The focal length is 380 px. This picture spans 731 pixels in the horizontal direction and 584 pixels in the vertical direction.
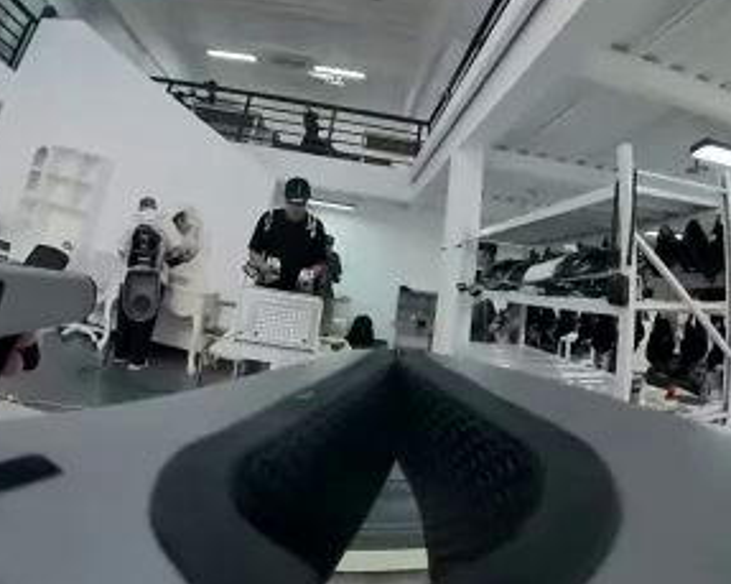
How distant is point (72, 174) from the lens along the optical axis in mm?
3630

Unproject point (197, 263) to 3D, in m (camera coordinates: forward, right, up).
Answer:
(3.729, -1.651, 0.216)

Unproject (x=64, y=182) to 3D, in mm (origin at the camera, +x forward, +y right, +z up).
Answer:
(3627, -3351, 967)

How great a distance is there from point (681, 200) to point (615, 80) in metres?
0.926

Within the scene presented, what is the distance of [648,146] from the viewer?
106.17 inches

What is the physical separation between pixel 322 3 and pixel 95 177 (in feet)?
14.268

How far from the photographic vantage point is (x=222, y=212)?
3.875 m

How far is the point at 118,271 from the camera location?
3695 millimetres

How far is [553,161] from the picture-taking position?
11.097ft

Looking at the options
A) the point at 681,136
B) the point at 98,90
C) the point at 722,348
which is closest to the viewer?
the point at 722,348

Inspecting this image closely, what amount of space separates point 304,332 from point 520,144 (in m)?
2.605

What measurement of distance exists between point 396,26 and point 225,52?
12.467ft

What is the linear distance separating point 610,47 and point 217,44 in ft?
25.198

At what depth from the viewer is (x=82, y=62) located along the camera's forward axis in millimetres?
3559

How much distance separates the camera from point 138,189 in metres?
3.746

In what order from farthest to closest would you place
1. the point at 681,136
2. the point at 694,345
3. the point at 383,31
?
the point at 383,31, the point at 681,136, the point at 694,345

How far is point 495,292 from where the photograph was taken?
7.449 ft

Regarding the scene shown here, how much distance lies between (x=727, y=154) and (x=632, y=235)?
1816mm

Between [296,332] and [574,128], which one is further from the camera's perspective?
[574,128]

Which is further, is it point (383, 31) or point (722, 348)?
point (383, 31)

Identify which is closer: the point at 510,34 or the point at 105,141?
the point at 510,34

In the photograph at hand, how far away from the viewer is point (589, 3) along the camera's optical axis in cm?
107.0

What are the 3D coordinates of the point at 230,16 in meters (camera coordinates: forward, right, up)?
(5.659, -2.649, 4.813)
